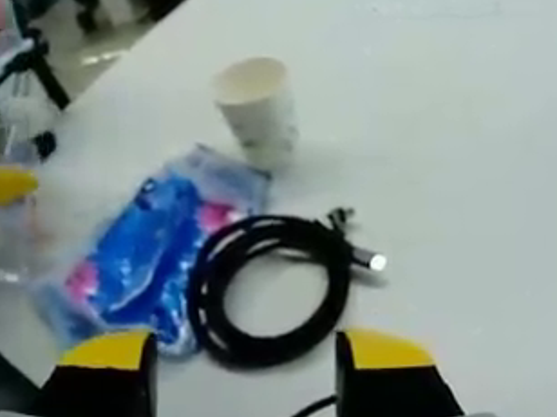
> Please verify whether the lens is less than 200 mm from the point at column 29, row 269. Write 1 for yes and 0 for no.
0
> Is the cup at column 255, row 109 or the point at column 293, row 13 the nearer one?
The cup at column 255, row 109
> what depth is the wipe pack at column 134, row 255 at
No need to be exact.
267 mm
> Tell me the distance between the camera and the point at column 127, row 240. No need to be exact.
279 mm
